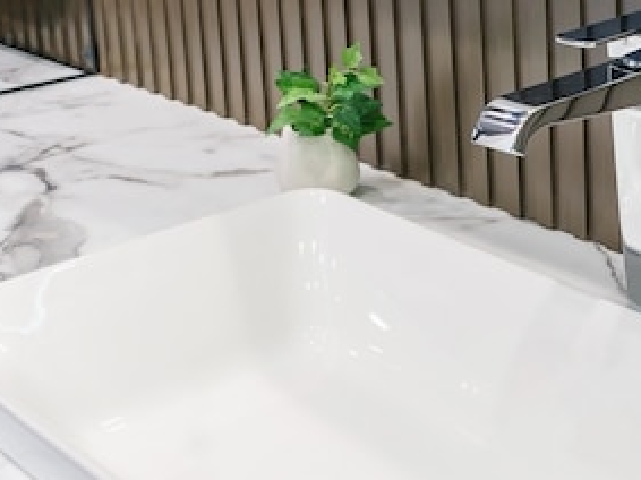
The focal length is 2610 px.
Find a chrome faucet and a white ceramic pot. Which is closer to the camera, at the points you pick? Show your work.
Chrome faucet: pixel (635, 141), depth: about 224.3 cm
White ceramic pot: pixel (315, 164), depth: about 258.9 cm
Comparison: 224.3 < 258.9
Answer: chrome faucet
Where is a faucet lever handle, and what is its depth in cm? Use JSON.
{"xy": [630, 37], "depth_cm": 217.4}
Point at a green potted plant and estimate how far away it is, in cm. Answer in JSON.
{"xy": [327, 123], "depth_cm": 258.5}
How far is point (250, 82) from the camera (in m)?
2.84
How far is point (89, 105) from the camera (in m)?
2.99
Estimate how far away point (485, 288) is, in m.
2.34
